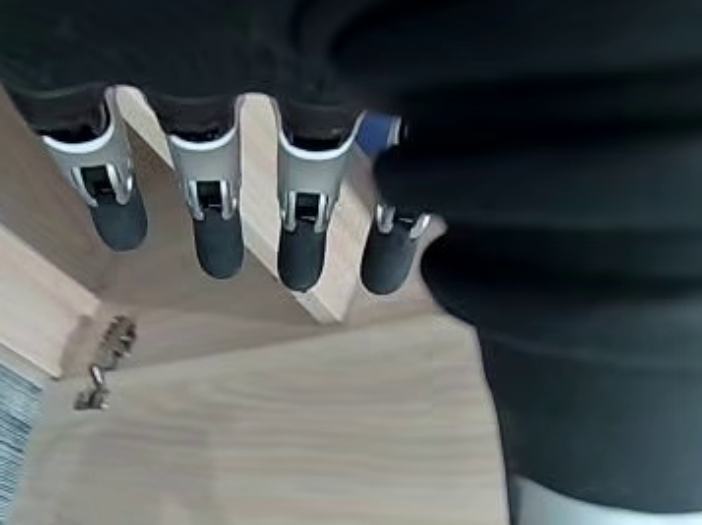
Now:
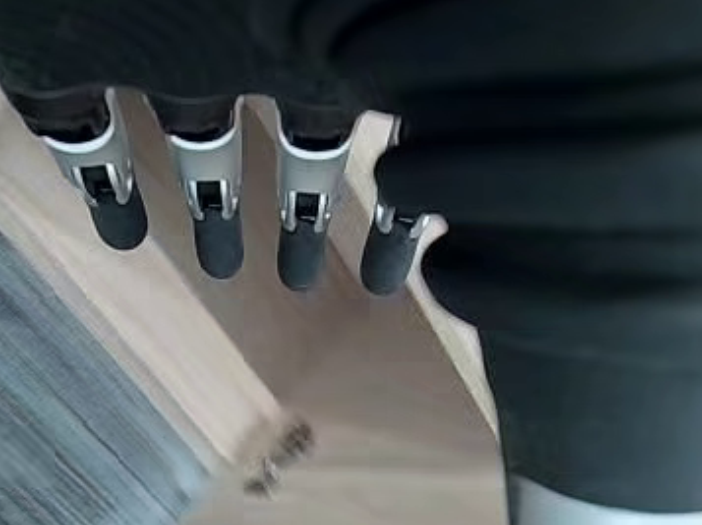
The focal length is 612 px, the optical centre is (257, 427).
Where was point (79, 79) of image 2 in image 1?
on the gripper
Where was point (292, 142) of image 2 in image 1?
on the gripper
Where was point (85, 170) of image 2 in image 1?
on the gripper
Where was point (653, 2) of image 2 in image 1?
on the gripper
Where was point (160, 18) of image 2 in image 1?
on the gripper
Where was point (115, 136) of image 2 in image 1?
on the gripper
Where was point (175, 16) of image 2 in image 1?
on the gripper
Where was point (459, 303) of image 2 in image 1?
on the gripper
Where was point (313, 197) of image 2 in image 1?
on the gripper
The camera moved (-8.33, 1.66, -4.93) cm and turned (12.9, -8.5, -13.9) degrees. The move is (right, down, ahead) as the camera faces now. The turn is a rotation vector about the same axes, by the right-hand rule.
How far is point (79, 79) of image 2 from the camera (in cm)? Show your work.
Match in image 1: it moves with the camera, so can't triangulate
Depth: about 8.4 cm
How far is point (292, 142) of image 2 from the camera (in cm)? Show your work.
Match in image 1: it moves with the camera, so can't triangulate
Depth: about 14.2 cm
